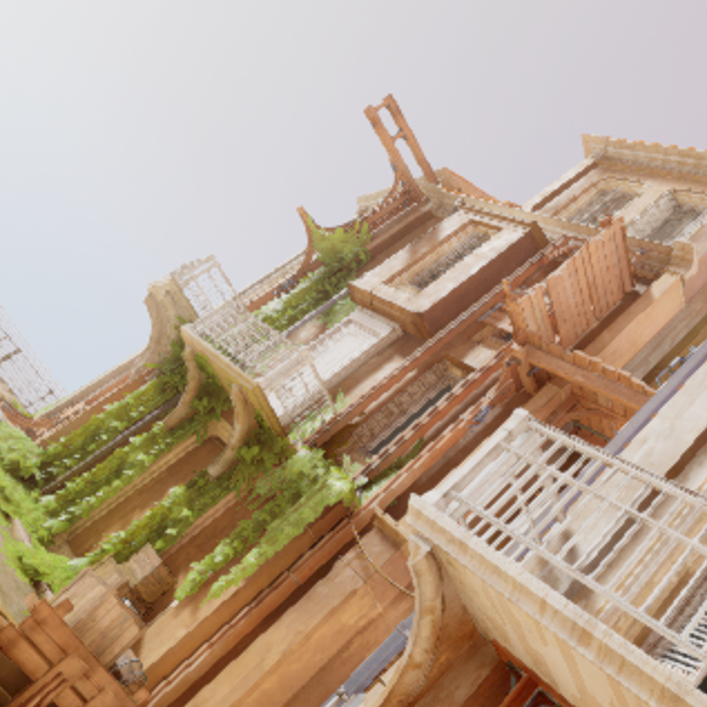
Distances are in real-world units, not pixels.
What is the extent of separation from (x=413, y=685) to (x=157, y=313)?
1663cm

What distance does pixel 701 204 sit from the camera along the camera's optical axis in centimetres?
1636

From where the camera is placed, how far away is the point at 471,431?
42.7ft

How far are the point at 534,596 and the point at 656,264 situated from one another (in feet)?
40.3

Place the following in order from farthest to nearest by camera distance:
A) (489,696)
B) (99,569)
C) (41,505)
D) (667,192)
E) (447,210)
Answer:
1. (447,210)
2. (667,192)
3. (41,505)
4. (99,569)
5. (489,696)

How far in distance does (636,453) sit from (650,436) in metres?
0.25

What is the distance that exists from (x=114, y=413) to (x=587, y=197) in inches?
508

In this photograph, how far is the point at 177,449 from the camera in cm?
1586

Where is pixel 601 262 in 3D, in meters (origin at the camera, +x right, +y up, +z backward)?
(5.02, 1.86, -13.80)

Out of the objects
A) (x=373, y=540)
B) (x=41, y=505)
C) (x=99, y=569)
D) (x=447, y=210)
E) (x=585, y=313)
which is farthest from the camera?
(x=447, y=210)

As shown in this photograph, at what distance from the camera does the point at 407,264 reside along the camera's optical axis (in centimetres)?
1775

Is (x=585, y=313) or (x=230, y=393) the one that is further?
(x=230, y=393)

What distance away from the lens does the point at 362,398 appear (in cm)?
1481

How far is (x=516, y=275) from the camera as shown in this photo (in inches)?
633

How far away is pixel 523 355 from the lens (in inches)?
504

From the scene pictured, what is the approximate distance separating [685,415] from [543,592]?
125 inches

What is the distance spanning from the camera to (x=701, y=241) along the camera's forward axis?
14.6 metres

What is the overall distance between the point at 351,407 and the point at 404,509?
9.31 feet

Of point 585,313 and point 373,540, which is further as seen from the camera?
point 585,313

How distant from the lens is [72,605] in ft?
31.3

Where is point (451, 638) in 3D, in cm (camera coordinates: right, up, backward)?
(75, -206, -547)

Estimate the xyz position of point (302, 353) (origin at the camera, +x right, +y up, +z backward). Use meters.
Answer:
(-0.90, 0.06, -13.80)

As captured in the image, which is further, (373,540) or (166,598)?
(166,598)
